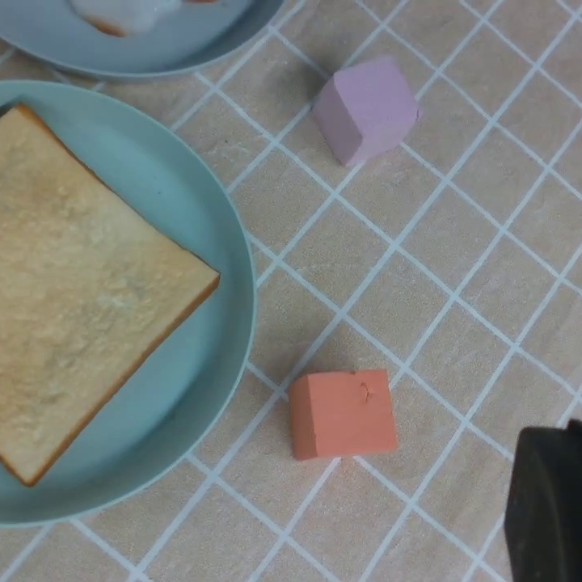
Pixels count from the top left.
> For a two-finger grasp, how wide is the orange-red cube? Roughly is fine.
0.05 m
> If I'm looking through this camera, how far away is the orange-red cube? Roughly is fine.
0.30 m
